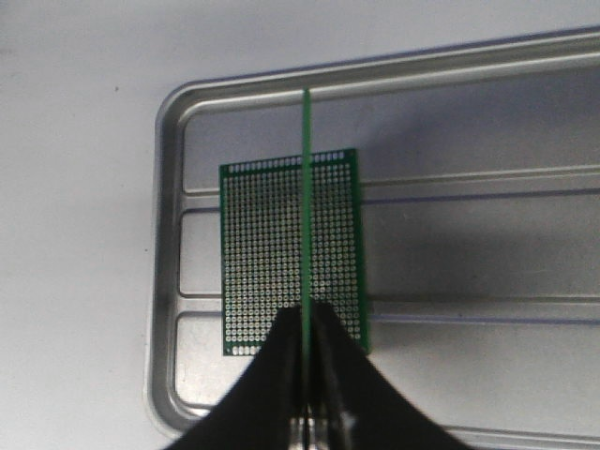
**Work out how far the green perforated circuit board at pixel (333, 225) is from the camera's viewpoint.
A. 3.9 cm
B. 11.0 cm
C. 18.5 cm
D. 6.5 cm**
C. 18.5 cm

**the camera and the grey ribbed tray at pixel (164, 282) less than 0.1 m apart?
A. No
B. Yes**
A. No

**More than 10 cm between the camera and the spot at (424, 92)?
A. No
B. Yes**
B. Yes

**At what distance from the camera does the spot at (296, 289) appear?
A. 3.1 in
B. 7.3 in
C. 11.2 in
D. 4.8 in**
B. 7.3 in

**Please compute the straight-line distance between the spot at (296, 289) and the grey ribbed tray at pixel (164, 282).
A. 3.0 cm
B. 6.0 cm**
B. 6.0 cm

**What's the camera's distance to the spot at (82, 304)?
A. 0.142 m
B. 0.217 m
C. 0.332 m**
B. 0.217 m

